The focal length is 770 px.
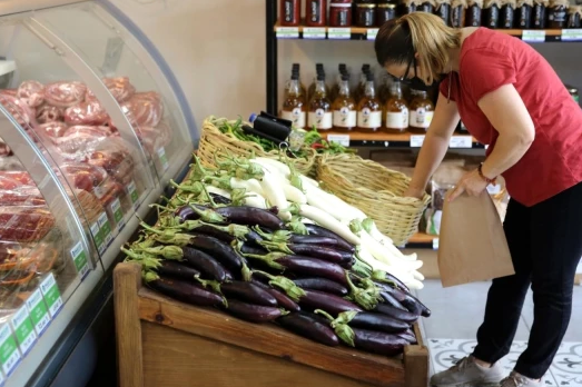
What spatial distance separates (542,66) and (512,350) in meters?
1.58

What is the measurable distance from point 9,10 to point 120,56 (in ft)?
3.08

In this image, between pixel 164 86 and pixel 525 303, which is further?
pixel 525 303

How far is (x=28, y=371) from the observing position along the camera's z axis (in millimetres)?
1776

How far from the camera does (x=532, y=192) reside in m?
2.85

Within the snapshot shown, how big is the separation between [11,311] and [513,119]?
1.66 metres

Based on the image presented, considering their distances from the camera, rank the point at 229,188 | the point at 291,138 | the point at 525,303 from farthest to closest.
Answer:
the point at 525,303
the point at 291,138
the point at 229,188

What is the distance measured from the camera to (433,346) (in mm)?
3750

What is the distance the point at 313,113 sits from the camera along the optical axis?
4272mm

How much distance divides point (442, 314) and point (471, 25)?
5.07 ft

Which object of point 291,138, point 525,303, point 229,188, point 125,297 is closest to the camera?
point 125,297

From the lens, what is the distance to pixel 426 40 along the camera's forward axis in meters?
2.56

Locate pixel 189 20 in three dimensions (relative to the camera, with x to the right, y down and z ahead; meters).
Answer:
(-0.60, -1.02, 4.57)

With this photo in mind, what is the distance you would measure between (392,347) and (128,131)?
145 centimetres

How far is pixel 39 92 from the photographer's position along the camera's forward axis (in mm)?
2962

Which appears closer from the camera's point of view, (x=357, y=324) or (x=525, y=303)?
(x=357, y=324)

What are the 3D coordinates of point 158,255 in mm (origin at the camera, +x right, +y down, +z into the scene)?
(-351, 163, 2045)

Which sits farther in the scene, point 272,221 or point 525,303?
point 525,303

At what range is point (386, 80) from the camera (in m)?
4.43

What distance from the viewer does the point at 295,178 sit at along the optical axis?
2.48 metres

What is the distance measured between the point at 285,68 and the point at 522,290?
2133 mm

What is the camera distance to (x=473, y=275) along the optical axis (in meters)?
2.85

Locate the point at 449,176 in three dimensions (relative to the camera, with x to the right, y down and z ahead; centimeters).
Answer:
(88, -10, 431)
